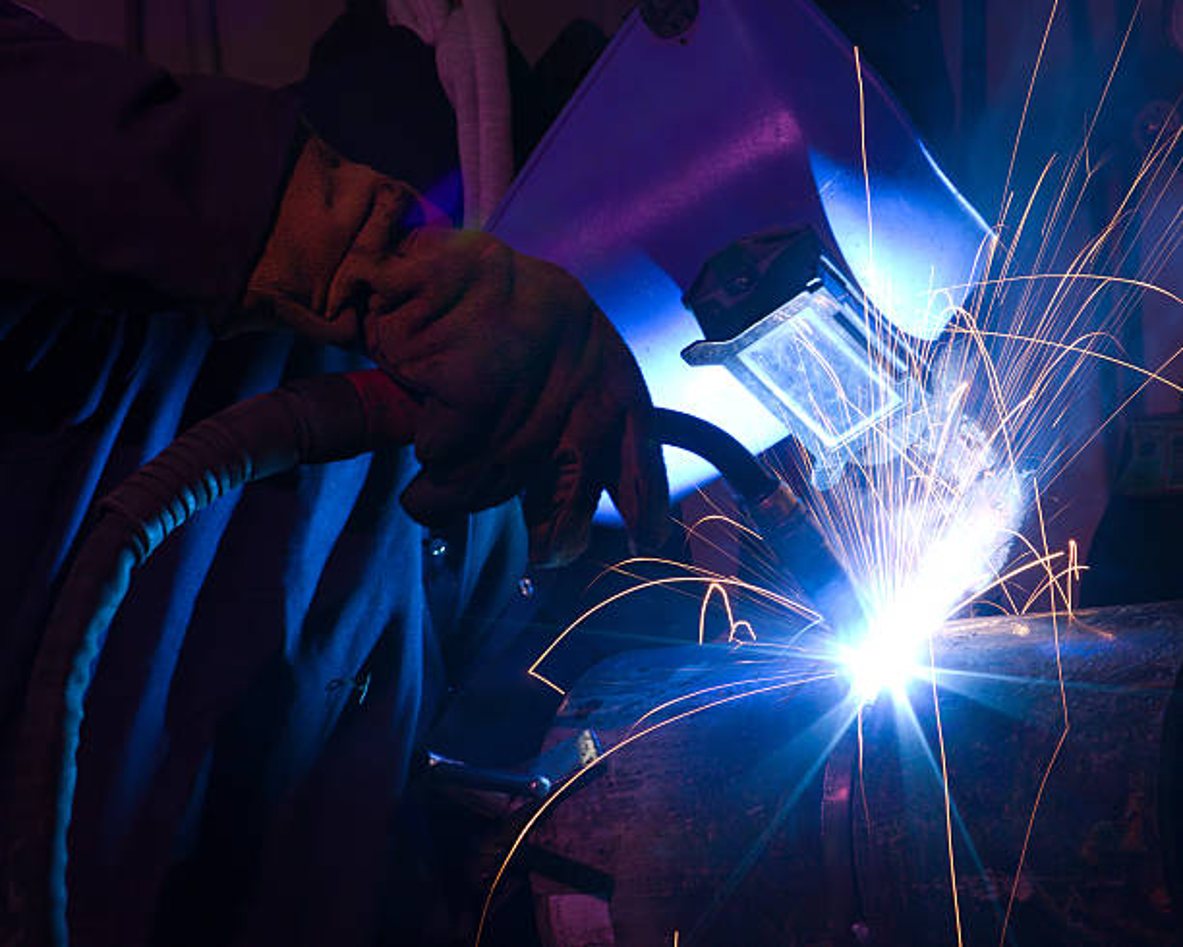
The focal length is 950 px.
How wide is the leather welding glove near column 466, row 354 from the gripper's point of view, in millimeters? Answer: 169 millimeters
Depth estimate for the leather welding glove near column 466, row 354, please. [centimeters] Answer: 55.6 centimeters
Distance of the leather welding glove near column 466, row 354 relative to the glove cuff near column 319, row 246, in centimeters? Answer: 10.6 centimeters
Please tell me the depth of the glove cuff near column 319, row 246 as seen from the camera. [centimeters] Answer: 55.4 centimeters
